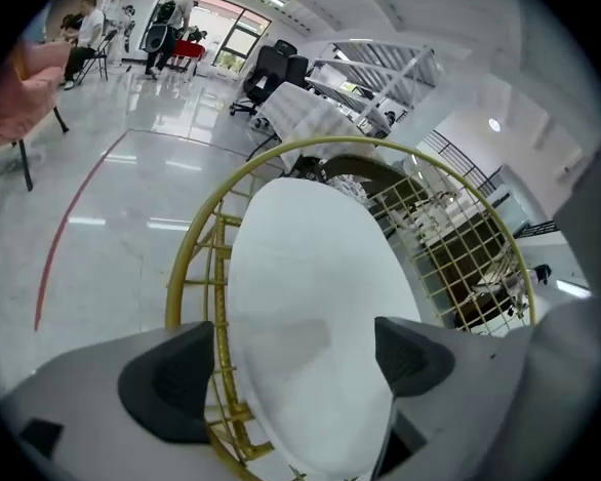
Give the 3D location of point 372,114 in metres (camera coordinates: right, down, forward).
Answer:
(0.674, -1.177, 1.136)

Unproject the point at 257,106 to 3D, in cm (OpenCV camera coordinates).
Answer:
(-52.7, -171.1, 156.5)

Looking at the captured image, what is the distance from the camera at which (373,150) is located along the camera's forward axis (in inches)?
25.41

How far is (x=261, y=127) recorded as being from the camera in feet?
5.26

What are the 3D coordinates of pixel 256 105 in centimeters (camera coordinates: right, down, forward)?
(-53.2, -169.8, 153.4)

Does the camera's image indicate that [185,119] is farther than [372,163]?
Yes

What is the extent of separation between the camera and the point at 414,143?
1094 millimetres

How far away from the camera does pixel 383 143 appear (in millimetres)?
233

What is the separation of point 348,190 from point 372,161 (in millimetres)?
293

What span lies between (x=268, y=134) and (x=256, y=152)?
64.0cm

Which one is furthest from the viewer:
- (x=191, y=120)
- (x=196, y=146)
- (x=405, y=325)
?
(x=191, y=120)

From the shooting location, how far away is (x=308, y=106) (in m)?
0.47

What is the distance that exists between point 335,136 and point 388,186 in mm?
307

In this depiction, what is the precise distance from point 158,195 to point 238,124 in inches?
52.22

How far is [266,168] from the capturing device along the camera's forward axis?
1.08 meters

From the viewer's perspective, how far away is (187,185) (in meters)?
0.58

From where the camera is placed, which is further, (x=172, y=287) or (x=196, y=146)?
(x=196, y=146)

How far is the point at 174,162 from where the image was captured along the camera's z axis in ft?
1.99

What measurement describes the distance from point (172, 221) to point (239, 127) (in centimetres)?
134.3

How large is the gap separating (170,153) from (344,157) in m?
0.88

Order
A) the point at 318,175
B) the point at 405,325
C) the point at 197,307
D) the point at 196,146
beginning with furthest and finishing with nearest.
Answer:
the point at 196,146 > the point at 318,175 > the point at 197,307 > the point at 405,325

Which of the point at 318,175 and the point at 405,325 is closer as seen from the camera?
the point at 405,325

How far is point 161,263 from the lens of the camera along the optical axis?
362 mm
